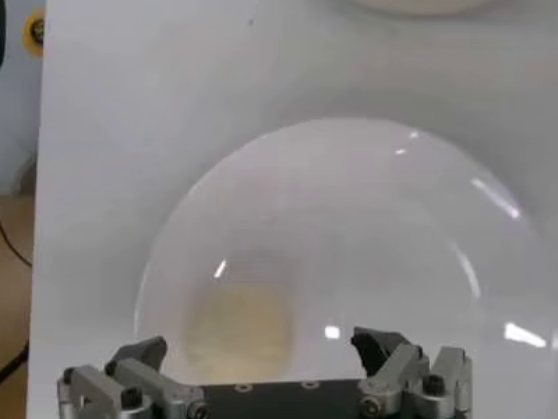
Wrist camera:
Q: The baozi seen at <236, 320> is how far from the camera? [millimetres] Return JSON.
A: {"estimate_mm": 338}
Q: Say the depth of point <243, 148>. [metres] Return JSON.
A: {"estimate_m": 0.335}
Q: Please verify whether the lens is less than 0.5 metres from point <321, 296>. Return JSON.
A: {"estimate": true}
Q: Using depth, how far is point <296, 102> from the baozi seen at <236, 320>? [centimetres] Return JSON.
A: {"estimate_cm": 17.2}
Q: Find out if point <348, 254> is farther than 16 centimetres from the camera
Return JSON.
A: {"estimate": true}
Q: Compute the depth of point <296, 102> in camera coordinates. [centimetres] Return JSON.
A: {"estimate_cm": 36.2}
